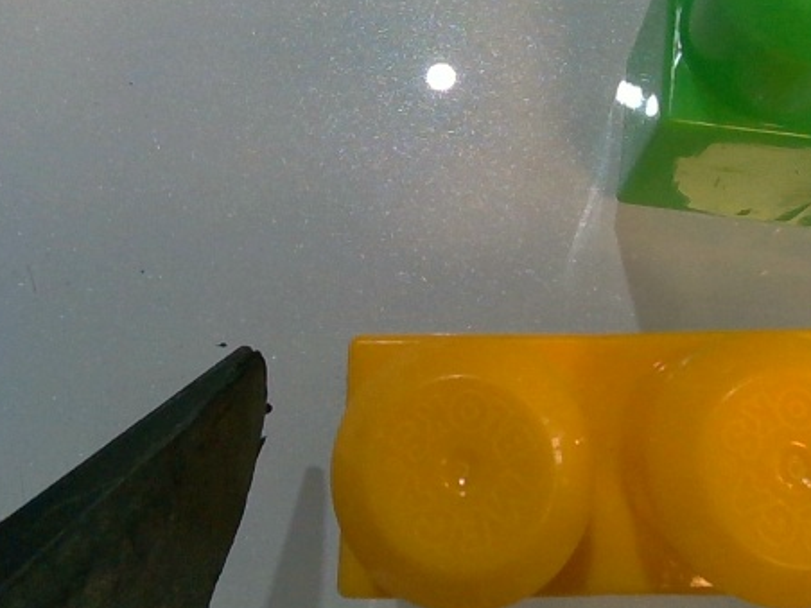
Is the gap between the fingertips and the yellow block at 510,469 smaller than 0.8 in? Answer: no
